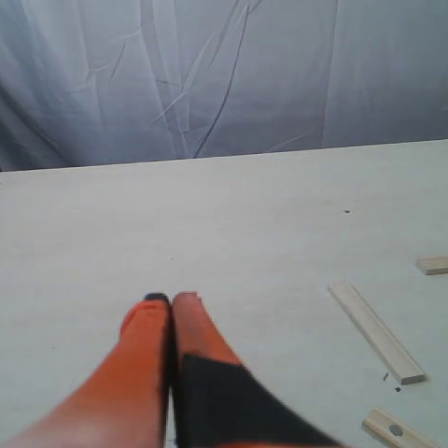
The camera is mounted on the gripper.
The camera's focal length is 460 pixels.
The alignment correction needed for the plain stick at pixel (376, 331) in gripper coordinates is 16.5 centimeters to the right and 15.3 centimeters down.
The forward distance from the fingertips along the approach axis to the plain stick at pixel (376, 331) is 20.9 centimeters.
